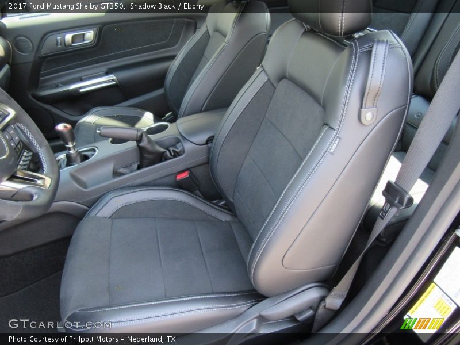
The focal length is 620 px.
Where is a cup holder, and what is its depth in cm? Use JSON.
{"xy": [147, 130], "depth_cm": 205.9}
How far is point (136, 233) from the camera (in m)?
1.690
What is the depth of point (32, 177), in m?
1.456
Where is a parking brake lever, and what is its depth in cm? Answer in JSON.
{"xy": [140, 139], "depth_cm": 188.1}
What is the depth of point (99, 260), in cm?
158.1
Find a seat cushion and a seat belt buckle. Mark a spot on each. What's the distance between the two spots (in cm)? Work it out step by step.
Seat cushion: pixel (156, 264), depth ≈ 159.5 cm
Seat belt buckle: pixel (395, 198), depth ≈ 135.6 cm
Offset in the image plane ≈ 58.0 cm
Depth offset = 159.5 - 135.6 = 23.9 cm
Straight-line distance = √(offset in the image plane² + depth offset²) = √(58.0² + 23.9²) = 62.7 cm
